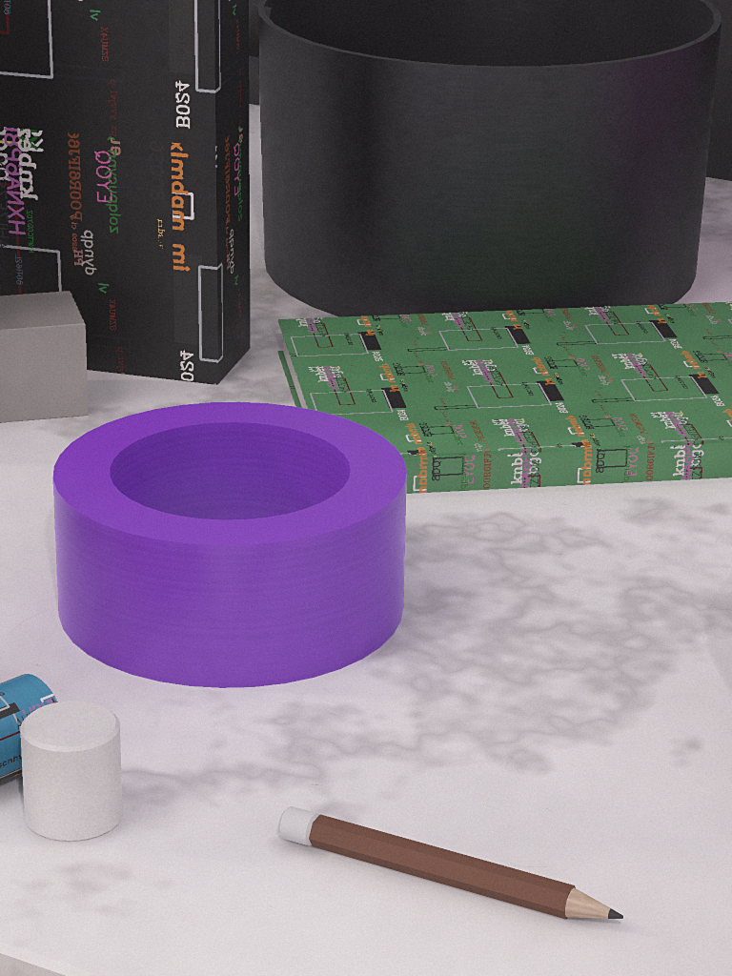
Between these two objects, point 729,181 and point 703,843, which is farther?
point 729,181

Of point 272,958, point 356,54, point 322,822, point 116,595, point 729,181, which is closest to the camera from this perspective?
point 272,958

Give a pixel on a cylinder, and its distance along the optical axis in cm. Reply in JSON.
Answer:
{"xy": [71, 770], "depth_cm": 65.7}

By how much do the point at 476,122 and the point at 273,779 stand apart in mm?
371

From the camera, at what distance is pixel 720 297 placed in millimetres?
1071

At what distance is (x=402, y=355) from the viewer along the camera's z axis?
96.1cm

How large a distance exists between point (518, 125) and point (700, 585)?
249 millimetres

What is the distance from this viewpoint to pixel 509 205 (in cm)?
99.7

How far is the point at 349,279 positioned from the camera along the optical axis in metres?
1.031

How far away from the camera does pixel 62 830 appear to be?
0.664 meters

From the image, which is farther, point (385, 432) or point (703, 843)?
point (385, 432)

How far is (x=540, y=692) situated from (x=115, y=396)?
27.6 cm

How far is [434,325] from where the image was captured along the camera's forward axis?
0.992 meters

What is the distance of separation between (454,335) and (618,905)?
1.252ft

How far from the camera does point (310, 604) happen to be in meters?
0.742

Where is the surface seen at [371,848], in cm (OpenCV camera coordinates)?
(0.1, 9.6, 65.5)

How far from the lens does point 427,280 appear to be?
1014 millimetres

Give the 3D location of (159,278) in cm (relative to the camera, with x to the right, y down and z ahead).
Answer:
(-8.0, -8.1, 95.7)
